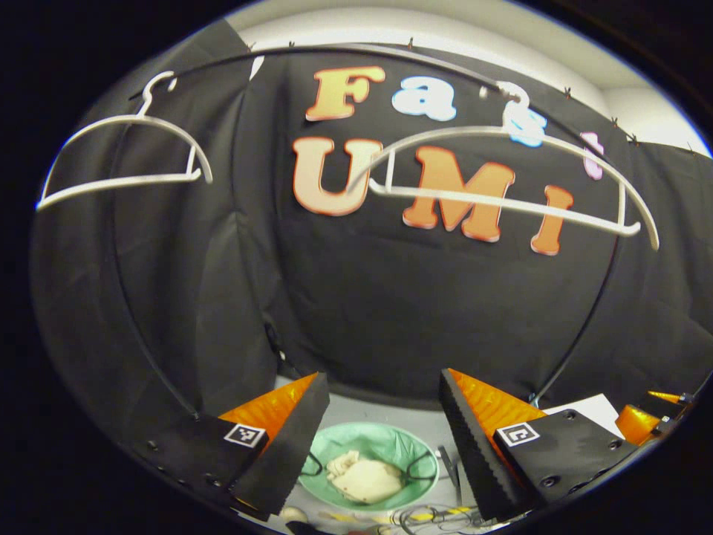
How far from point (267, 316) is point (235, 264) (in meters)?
0.334

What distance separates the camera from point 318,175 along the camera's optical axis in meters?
0.784

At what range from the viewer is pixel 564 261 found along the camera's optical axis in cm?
64.0

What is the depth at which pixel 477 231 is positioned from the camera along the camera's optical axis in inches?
28.72

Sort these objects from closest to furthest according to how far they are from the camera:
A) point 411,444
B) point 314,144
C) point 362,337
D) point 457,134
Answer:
point 411,444
point 457,134
point 314,144
point 362,337

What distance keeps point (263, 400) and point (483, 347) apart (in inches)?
38.79

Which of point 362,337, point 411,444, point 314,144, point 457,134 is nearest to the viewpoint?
point 411,444

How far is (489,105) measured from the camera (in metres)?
0.573

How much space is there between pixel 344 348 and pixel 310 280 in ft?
1.229

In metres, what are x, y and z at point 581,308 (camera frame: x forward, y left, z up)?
(0.635, -0.926, -0.193)

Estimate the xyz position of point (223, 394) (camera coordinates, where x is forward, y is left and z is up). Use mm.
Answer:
(746, 584, -594)

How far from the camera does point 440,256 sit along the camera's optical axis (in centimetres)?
78.5

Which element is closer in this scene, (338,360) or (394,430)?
(394,430)

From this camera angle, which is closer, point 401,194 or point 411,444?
point 411,444

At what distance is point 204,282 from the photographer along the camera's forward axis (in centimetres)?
75.9

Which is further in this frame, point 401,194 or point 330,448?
point 401,194

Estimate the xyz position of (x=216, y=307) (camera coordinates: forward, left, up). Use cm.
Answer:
(80.7, 55.6, -17.4)

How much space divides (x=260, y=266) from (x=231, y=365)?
0.513 meters

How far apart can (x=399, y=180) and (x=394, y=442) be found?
947mm

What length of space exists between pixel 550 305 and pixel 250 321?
1280mm

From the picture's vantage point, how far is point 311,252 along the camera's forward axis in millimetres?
900

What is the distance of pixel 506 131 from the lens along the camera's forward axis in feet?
1.931

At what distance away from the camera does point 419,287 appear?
83.7 cm
